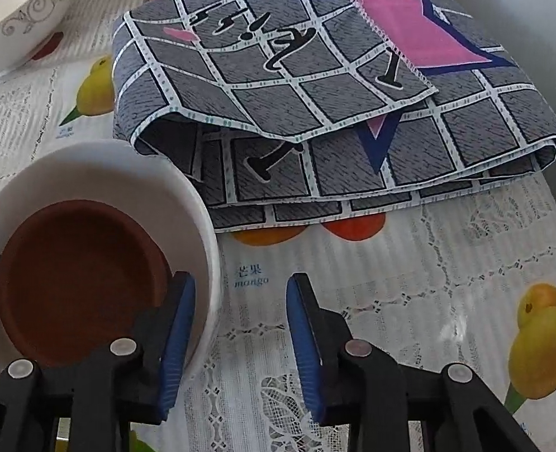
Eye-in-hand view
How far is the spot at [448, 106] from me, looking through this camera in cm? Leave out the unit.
17.0
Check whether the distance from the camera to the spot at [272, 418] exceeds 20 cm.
Nope.
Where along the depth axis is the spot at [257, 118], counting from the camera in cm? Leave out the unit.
15.2
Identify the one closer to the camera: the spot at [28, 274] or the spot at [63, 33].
spot at [28, 274]
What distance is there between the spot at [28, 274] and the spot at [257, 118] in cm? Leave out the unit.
12.1
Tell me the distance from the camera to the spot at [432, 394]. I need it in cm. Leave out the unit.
7.0
